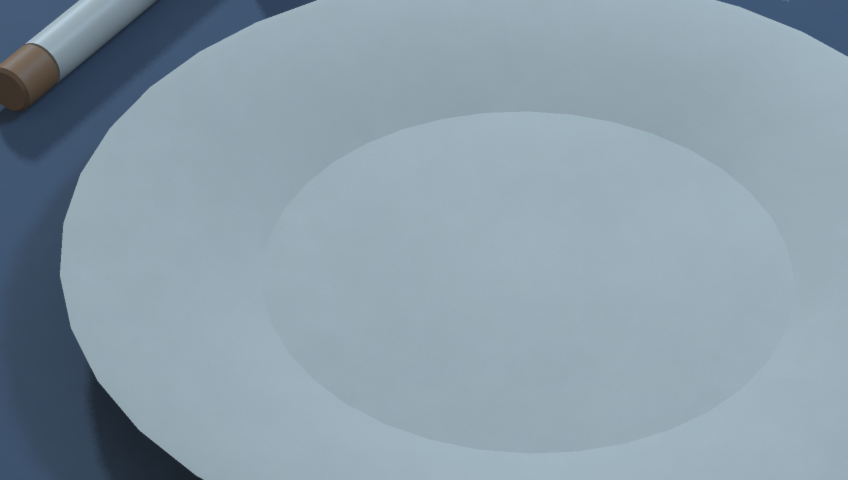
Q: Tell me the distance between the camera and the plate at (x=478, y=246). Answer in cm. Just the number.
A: 73.1
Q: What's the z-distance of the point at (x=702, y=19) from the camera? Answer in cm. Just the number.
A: 79.2
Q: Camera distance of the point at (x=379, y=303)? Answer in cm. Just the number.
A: 71.3
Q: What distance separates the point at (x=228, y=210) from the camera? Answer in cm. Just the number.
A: 73.6
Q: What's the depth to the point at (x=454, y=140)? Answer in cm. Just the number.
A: 76.6
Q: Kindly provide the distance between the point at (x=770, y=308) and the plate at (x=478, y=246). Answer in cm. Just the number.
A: 7.8
